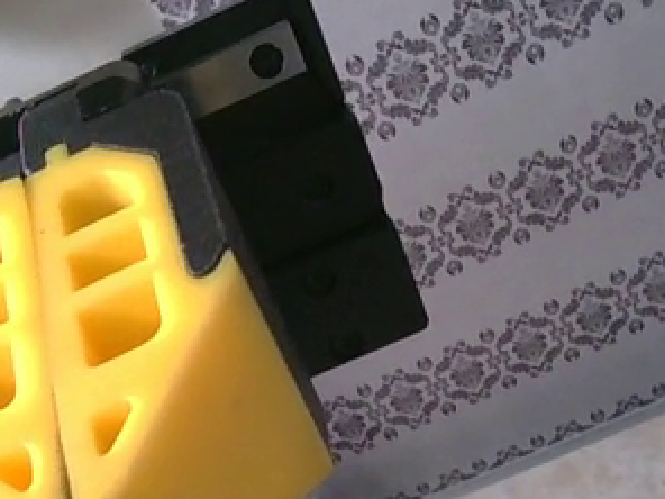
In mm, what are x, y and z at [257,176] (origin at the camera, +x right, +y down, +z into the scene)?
(-14, -13, 163)

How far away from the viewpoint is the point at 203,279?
4.19 inches

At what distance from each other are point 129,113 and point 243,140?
3.0cm

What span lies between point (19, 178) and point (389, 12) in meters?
0.552

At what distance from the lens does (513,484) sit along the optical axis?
76.1 cm

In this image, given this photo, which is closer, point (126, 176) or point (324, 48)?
point (126, 176)

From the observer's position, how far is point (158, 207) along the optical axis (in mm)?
119

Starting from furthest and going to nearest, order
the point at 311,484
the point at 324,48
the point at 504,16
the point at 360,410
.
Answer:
the point at 360,410 > the point at 504,16 > the point at 324,48 > the point at 311,484

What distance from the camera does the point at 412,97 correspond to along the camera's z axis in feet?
2.260

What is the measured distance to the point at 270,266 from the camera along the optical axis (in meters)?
0.167

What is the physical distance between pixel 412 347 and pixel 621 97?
262mm

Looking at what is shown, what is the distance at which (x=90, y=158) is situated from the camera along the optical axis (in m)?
0.132

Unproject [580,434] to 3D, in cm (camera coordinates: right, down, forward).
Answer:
(23.5, 17.6, 83.7)

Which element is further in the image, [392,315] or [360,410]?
[360,410]

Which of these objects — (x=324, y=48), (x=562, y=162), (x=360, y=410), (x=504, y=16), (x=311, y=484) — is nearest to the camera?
(x=311, y=484)

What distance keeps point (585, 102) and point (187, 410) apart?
2.144ft

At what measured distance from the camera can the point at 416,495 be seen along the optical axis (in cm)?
86.2

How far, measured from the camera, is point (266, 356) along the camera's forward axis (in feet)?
0.352

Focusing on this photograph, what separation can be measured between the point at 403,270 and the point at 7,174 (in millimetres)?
73

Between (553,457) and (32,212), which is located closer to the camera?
(32,212)

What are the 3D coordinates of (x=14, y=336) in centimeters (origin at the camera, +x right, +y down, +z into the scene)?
(-4.0, 1.1, 11.0)

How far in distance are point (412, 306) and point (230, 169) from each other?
0.143 ft

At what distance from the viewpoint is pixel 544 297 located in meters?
0.777
